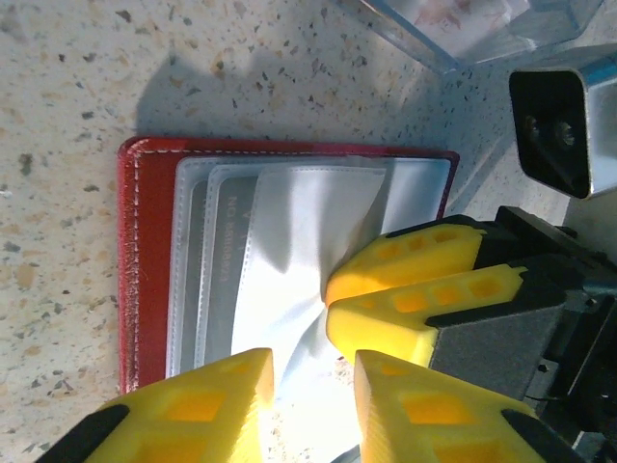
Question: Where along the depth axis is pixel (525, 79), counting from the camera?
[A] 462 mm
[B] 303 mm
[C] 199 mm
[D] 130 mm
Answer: [D] 130 mm

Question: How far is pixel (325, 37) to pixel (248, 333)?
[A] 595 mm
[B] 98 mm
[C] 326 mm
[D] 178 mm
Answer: [B] 98 mm

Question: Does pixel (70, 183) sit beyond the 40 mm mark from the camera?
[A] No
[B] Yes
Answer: [B] Yes

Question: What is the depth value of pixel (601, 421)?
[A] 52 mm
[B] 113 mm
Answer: [B] 113 mm

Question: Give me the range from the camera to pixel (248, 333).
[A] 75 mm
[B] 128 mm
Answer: [B] 128 mm

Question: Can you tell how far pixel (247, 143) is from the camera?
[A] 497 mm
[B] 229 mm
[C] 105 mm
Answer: [C] 105 mm

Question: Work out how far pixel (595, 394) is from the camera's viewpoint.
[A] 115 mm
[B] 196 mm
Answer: [A] 115 mm

